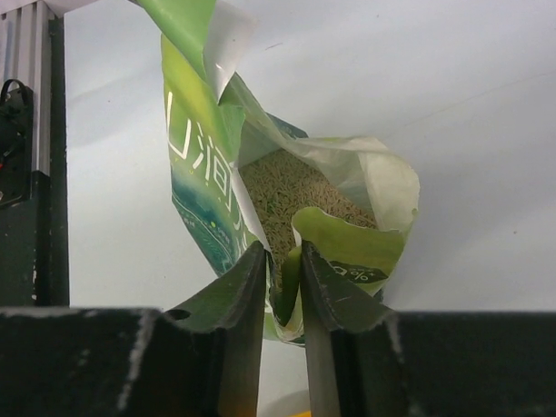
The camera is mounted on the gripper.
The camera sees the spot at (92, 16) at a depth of 60.3 centimeters.
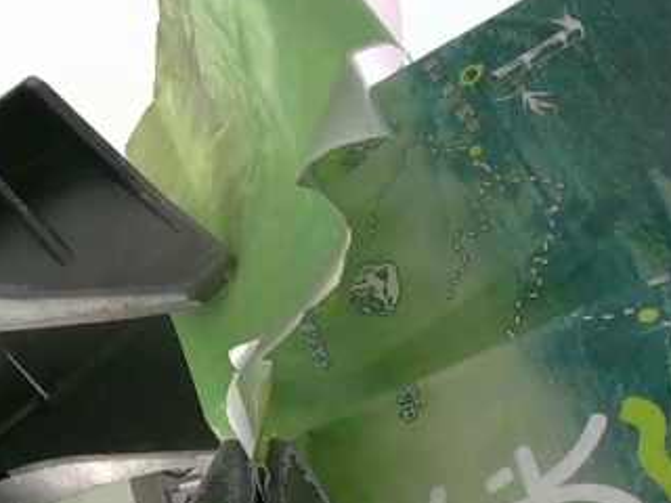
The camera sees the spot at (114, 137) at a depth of 80.6 centimeters.
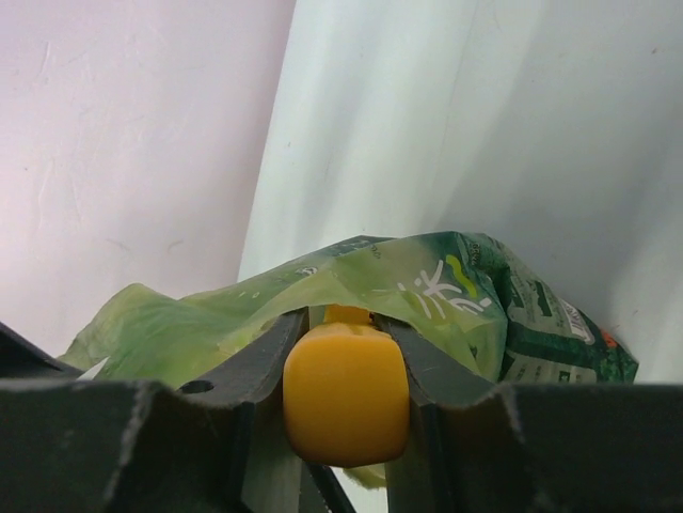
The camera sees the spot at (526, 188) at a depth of 30.2 centimeters.
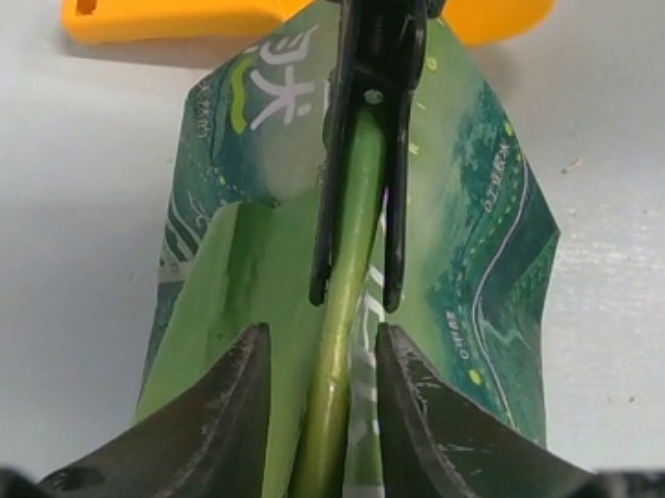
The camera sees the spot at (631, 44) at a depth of 35.7 centimeters.
